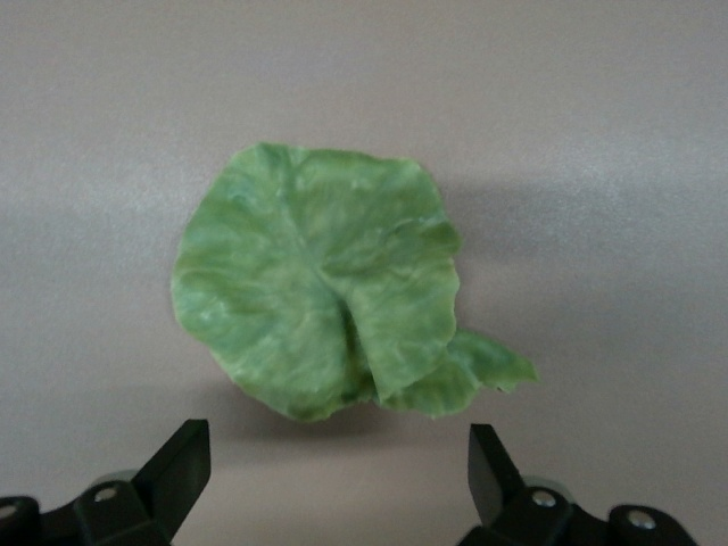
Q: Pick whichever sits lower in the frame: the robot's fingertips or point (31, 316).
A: The robot's fingertips
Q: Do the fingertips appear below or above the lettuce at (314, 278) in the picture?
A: Below
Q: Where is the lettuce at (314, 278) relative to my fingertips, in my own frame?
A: Left: 11 mm, up: 61 mm and forward: 15 mm
